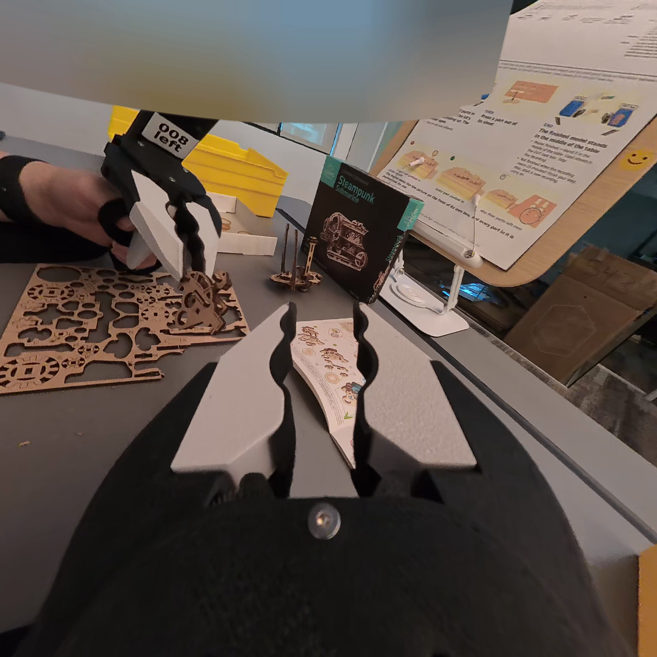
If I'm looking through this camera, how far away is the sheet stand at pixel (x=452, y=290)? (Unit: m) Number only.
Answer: 0.472
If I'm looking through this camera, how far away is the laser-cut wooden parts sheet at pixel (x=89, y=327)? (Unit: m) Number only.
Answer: 0.234
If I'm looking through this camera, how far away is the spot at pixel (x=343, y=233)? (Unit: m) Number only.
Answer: 0.457
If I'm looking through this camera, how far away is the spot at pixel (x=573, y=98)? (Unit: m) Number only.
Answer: 0.342
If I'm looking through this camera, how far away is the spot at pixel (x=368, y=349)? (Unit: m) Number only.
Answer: 0.101
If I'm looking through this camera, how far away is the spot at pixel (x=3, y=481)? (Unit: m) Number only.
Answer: 0.145
